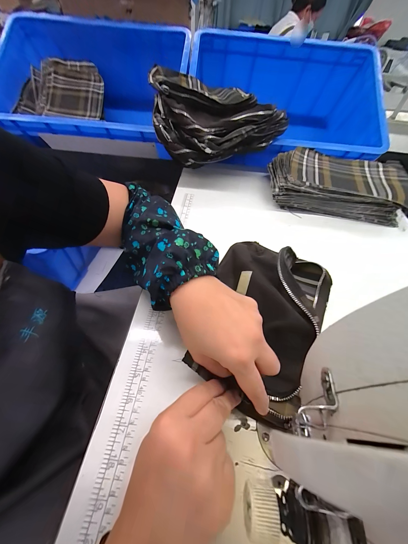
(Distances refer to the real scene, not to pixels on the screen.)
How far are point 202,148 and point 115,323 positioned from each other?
1.361 feet

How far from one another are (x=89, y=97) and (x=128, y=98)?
0.160 metres

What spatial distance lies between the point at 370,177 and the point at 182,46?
591mm

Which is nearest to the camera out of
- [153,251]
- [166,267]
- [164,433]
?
[164,433]

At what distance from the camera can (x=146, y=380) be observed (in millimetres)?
228

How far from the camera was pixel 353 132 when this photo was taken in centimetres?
62.6

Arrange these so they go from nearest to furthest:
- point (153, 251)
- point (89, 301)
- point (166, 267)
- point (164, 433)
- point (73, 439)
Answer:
1. point (164, 433)
2. point (166, 267)
3. point (153, 251)
4. point (73, 439)
5. point (89, 301)

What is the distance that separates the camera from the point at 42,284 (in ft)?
0.794

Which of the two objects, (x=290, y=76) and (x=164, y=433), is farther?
(x=290, y=76)

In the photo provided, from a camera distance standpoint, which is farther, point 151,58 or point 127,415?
point 151,58

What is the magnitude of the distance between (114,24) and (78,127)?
14.84 inches

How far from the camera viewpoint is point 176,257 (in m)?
0.202

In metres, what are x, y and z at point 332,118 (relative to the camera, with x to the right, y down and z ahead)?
(0.460, -0.549, 0.701)

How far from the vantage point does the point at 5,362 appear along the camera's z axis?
0.697 ft

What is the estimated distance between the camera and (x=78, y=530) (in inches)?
6.30

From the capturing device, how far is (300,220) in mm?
433

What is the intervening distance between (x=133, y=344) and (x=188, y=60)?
73.7 cm

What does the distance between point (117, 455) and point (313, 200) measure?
51.7 cm

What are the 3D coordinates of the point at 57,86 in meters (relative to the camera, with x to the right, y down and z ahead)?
(-0.433, -0.549, 0.579)

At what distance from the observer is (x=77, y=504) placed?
0.554 ft

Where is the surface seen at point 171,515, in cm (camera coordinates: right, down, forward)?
(-2.1, 15.9, 12.8)

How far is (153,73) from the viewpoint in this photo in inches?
17.53

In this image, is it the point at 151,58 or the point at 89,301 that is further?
the point at 151,58
